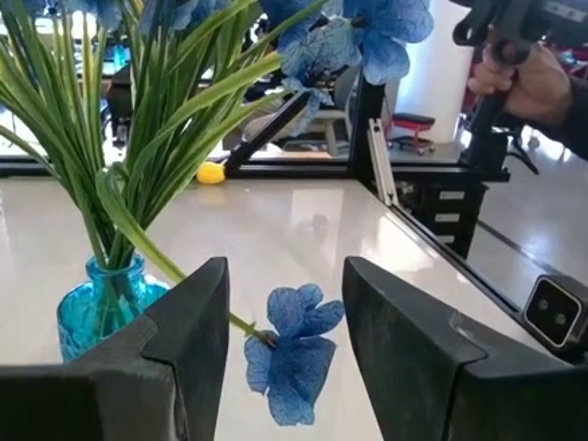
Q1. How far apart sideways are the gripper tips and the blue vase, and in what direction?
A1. 85 millimetres left

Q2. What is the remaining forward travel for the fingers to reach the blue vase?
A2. around 101 millimetres

